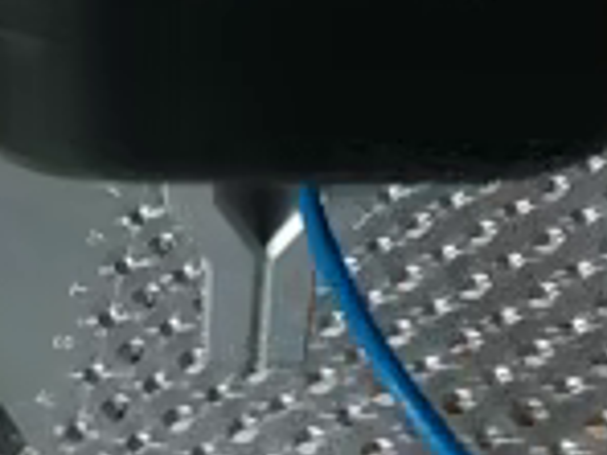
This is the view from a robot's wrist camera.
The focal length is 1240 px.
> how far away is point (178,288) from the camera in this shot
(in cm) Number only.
39.6
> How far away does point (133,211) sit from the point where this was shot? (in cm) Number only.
41.3
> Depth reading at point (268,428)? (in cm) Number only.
36.7
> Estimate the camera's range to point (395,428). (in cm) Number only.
36.4
